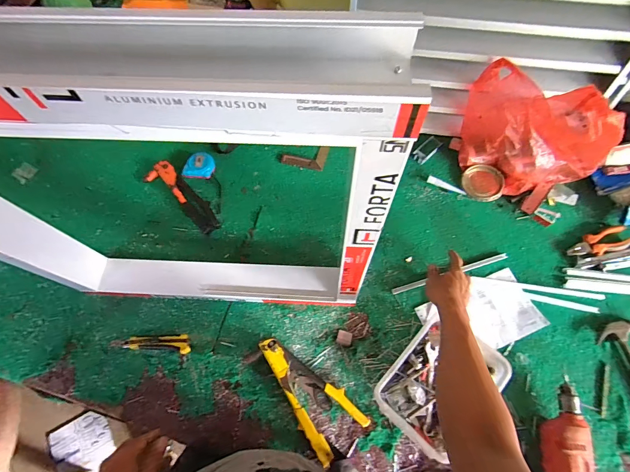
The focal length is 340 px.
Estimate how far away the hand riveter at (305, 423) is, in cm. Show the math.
Edges: (261, 341), (328, 467)
True span across the view ≈ 27.7 cm
Span in pixels = √((328 − 261)² + (467 − 341)²) = 143 px
Depth = focal length × true span / span in pixels = 340 × 27.7 / 143 = 65.9 cm
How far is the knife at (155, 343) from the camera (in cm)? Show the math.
Edges: (119, 345), (191, 345)
True span across the view ≈ 14.7 cm
Span in pixels = 191 − 119 = 72 px
Depth = focal length × true span / span in pixels = 340 × 14.7 / 72 = 69.4 cm
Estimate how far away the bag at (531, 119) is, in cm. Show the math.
Edges: (461, 126), (624, 126)
True span across the view ≈ 35.6 cm
Span in pixels = 624 − 461 = 163 px
Depth = focal length × true span / span in pixels = 340 × 35.6 / 163 = 74.3 cm
